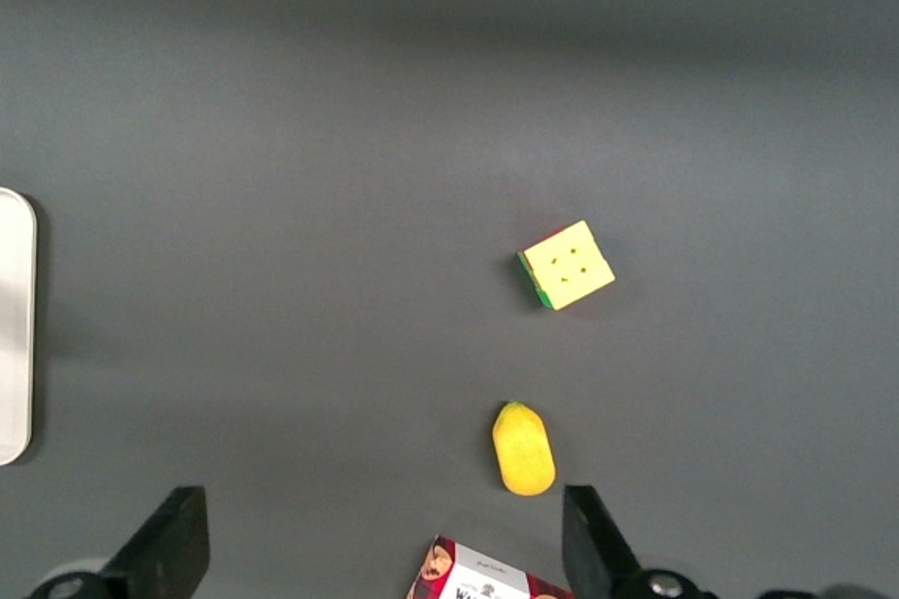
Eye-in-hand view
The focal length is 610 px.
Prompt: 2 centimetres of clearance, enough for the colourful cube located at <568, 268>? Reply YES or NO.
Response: NO.

